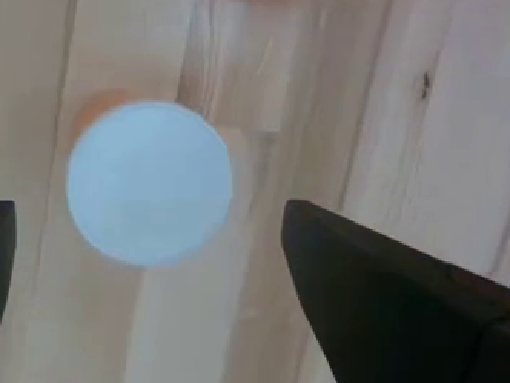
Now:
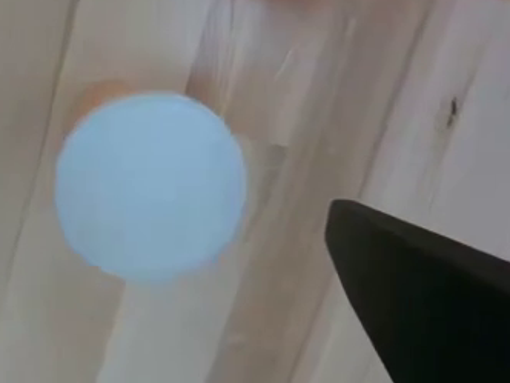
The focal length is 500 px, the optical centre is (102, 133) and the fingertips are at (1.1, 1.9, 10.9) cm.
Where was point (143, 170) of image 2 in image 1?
[141, 169]
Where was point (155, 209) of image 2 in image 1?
[156, 202]
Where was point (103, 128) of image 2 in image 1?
[106, 137]
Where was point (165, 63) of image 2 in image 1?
[157, 67]
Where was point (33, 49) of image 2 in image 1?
[36, 68]
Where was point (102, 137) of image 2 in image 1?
[105, 146]
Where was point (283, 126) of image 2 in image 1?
[270, 114]
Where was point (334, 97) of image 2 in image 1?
[314, 83]
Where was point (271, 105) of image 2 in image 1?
[257, 96]
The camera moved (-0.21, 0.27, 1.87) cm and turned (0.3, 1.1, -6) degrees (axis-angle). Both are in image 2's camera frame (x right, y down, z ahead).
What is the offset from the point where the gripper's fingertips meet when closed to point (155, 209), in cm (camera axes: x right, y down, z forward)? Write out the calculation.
In image 1: (156, 202)
Lens distortion: small
With the camera's turn undone = (156, 202) rotated by (-0.3, -1.1, 6) degrees = (139, 209)
Shift in x = 139 - 155 = -16 px
Pixels from centre = 139 - 102 = 37 px
Depth = (focal length * move right - pixels from centre * move ahead) / shift = (500 * (-0.21) - 37 * 1.87) / (-16) = (-105 - 69.19) / (-16) = -174.19 / (-16) = 10.9 cm
Right of the camera = (x - centre x) * depth / focal length = (155 - 102) * 10.9 / 500 = 1.2 cm
Down from the camera = (y - centre y) * depth / focal length = (209 - 133) * 10.9 / 500 = 1.7 cm
Offset = (right, down, depth) - fingertips = (1.2, 1.7, 10.9) - (1.1, 1.9, 10.9) = (0.1, -0.2, 0.0) cm
Between the fingers? yes
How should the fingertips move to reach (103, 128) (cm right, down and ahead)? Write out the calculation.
In image 1: (106, 137)
Lens distortion: small
With the camera's turn undone = (106, 137) rotated by (-0.3, -1.1, 6) degrees = (96, 140)
Shift in y = 140 - 128 = 12 px
Pixels from centre = 140 - 133 = 7 px
Depth = (focal length * move down - pixels from centre * move ahead) / shift = (500 * 0.27 - 7 * 1.87) / 12 = (135 - 13.09) / 12 = 121.91 / 12 = 10.2 cm
Right of the camera = (x - centre x) * depth / focal length = (103 - 102) * 10.2 / 500 = 0.0 cm
Down from the camera = (y - centre y) * depth / focal length = (128 - 133) * 10.2 / 500 = -0.1 cm
Offset = (right, down, depth) - fingertips = (0.0, -0.1, 10.2) - (1.1, 1.9, 10.9) = (-1.1, -2.0, -0.7) cm
Between the fingers? no
